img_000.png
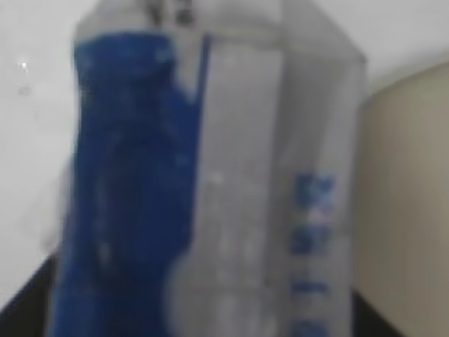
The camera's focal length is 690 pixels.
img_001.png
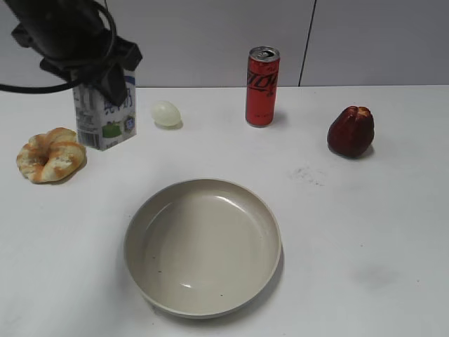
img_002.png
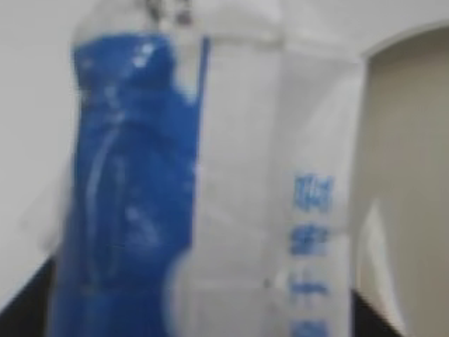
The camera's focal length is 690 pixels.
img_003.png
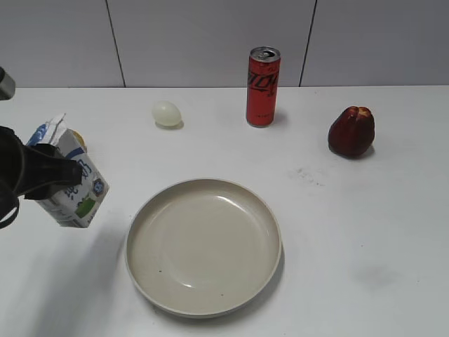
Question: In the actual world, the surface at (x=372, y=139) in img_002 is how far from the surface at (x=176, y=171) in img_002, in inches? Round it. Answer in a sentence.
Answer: That's roughly 8 inches.

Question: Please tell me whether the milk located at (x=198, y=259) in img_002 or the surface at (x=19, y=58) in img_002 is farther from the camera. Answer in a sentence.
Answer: The surface at (x=19, y=58) in img_002 is the farther one.

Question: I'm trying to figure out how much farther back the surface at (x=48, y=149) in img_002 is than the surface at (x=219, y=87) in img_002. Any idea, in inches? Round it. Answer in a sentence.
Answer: The surface at (x=48, y=149) in img_002 is 7 inches farther back.

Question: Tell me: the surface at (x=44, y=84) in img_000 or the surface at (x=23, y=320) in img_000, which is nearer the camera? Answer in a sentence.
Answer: I'd say the surface at (x=23, y=320) in img_000.

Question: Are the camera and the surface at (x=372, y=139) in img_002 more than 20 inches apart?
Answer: No.

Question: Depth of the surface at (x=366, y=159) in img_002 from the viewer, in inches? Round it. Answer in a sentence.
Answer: The depth is 10 inches.

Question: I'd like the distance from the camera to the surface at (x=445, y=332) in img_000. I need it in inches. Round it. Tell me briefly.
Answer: 12 inches or so.

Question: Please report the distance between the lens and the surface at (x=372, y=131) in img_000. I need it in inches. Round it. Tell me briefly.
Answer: 11 inches from the camera.

